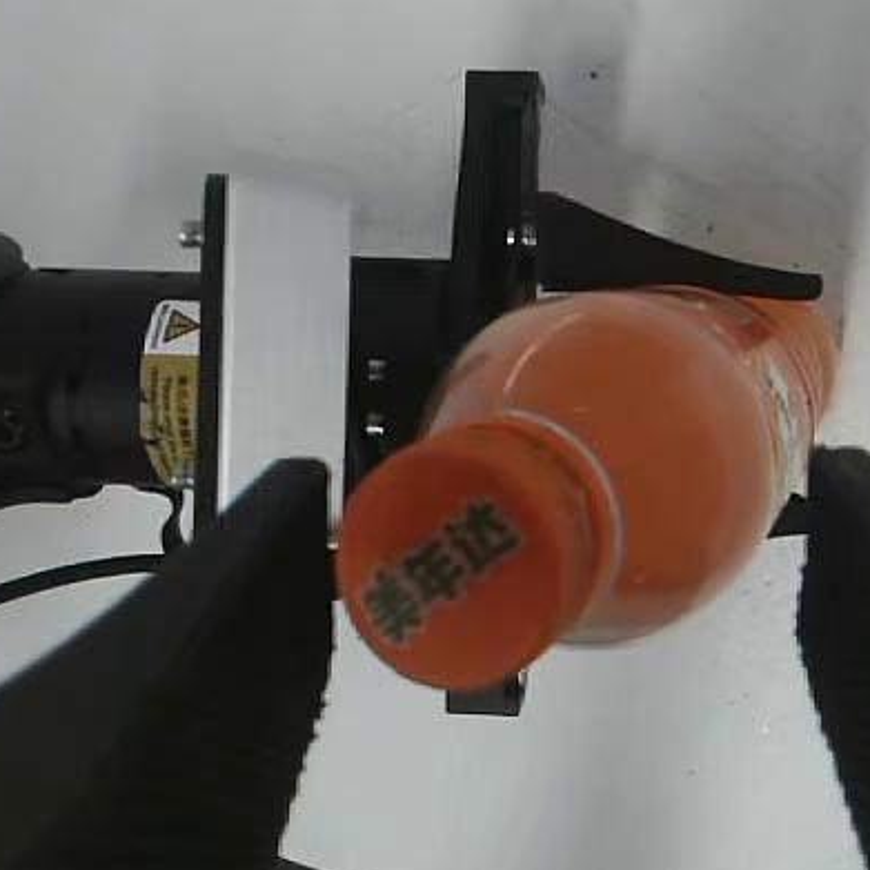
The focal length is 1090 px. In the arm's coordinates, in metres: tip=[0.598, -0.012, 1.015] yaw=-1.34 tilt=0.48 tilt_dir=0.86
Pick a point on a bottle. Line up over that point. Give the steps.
Bottle: pixel (610, 452)
Going straight down, the gripper lands at: (568, 540)
Error right in the image ~ -0.001 m
Error up in the image ~ 0.005 m
Image right, in the arm's axes = (cos(yaw), sin(yaw)) = (cos(-1.34), sin(-1.34)) = (0.229, -0.973)
Image up, in the arm's axes = (-sin(yaw), cos(yaw)) = (0.973, 0.229)
Move = error right * image right + error up * image up = -0.001 * (0.229, -0.973) + 0.005 * (0.973, 0.229) = (0.005, 0.002) m
Target = tip + move = (0.598, -0.012) + (0.005, 0.002) = (0.603, -0.010) m
Length of the move = sqrt(0.005**2 + 0.002**2) = 0.005 m
Already lined up (within 0.02 m)? 0.005 < 0.02, so yes
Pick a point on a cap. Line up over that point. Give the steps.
Cap: pixel (477, 535)
Going straight down, the gripper lands at: (568, 540)
Error right in the image ~ -0.009 m
Error up in the image ~ 0.001 m
Image right, in the arm's axes = (cos(yaw), sin(yaw)) = (cos(-1.34), sin(-1.34)) = (0.229, -0.973)
Image up, in the arm's axes = (-sin(yaw), cos(yaw)) = (0.973, 0.229)
Move = error right * image right + error up * image up = -0.009 * (0.229, -0.973) + 0.001 * (0.973, 0.229) = (-0.001, 0.009) m
Target = tip + move = (0.598, -0.012) + (-0.001, 0.009) = (0.597, -0.003) m
Length of the move = sqrt((-0.001)**2 + 0.009**2) = 0.009 m
Already lined up (within 0.02 m)? 0.009 < 0.02, so yes
